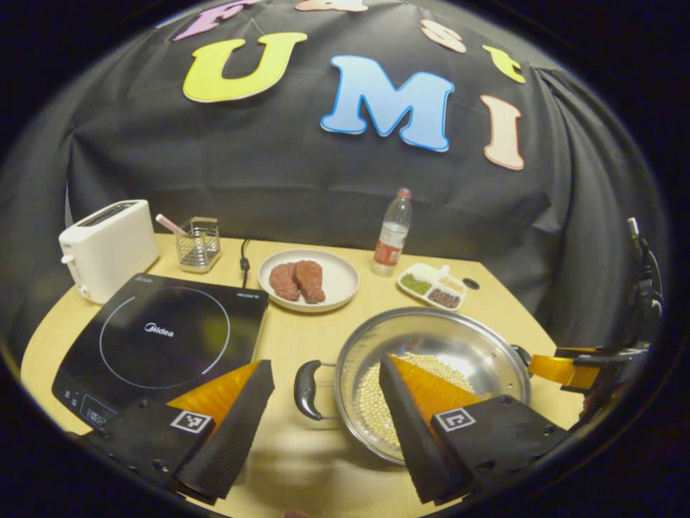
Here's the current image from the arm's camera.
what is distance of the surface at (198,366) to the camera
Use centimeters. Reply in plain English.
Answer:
Maybe 20.2 centimeters.
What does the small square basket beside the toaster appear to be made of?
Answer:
The basket appears to be made of metal wire.
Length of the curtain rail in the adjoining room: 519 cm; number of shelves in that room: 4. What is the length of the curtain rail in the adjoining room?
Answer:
519 cm
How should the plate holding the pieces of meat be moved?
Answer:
It should be kept level and held securely by the rim so that the food does not slide off.
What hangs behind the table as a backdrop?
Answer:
A black cloth decorated with large colourful letters hangs behind the table.
